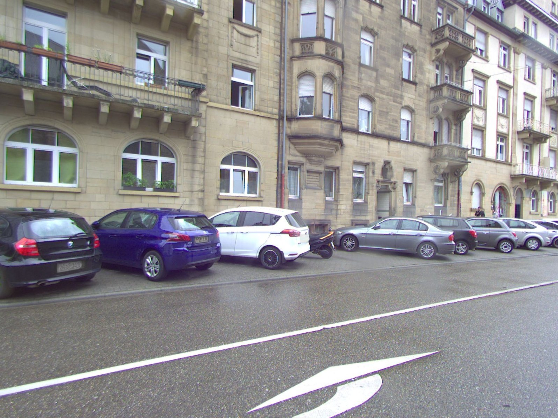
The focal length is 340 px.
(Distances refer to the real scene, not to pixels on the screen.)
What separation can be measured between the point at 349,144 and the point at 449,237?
8104 mm

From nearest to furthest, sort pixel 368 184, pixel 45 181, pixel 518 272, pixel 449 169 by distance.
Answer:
pixel 518 272 → pixel 45 181 → pixel 368 184 → pixel 449 169

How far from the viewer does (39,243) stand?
18.6 feet

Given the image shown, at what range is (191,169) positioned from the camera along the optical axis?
13.5 m

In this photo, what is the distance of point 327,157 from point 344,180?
160 centimetres

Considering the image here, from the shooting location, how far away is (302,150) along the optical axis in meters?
16.9

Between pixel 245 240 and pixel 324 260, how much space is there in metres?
2.73

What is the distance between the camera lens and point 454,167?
2394cm

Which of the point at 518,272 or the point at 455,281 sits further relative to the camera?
the point at 518,272

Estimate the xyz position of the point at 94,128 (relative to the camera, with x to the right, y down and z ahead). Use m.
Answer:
(-6.30, -2.65, 11.68)

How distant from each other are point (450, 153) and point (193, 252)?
2003 centimetres

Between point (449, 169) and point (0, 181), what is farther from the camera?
point (449, 169)

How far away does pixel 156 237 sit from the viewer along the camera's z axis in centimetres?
720

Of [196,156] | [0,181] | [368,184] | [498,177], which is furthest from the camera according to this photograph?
[498,177]

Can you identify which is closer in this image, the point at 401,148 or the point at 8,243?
the point at 8,243

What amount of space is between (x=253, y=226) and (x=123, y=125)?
654cm

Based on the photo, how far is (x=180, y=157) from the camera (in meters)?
13.3

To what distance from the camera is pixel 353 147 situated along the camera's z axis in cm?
1880

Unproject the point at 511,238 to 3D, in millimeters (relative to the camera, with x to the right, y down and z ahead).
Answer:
(10503, 1268, 15576)

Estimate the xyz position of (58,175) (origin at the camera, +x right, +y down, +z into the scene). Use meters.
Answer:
(-7.44, -1.08, 11.52)

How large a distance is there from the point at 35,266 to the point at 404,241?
11.0m

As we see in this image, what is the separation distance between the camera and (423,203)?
22234 mm

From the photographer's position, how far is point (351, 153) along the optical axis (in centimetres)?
1872
